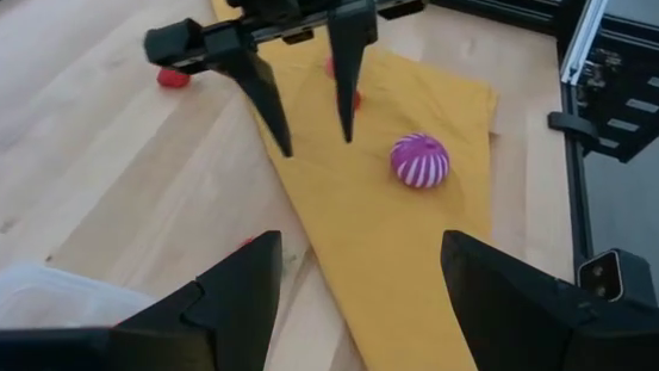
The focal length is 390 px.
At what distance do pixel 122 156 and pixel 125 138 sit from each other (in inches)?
0.92

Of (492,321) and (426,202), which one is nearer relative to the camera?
(492,321)

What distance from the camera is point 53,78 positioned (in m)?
0.42

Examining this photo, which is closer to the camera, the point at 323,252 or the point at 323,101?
the point at 323,252

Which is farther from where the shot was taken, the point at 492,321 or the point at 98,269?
the point at 98,269

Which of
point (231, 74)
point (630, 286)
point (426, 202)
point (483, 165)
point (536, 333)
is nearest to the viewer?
point (536, 333)

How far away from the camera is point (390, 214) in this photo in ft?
1.16

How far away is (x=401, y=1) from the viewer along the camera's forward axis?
9.48 inches

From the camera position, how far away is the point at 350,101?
0.802ft

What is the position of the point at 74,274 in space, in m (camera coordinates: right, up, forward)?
(-0.197, -0.069, 0.297)

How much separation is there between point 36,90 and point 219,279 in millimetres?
457

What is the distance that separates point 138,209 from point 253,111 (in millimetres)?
155

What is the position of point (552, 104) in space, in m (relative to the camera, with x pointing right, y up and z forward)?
(0.282, 0.103, 0.482)

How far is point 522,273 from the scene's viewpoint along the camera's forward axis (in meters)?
0.08

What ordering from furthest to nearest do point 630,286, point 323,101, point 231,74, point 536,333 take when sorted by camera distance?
point 323,101 > point 630,286 > point 231,74 > point 536,333

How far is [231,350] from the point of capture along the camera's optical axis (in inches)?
2.66

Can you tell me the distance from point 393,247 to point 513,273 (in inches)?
10.19

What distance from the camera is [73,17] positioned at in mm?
485

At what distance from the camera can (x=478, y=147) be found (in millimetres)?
414

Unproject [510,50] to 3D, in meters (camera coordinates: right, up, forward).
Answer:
(0.258, 0.192, 0.543)

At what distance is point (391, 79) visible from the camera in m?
0.46

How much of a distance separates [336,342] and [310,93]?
269 millimetres

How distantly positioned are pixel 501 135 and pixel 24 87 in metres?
0.52
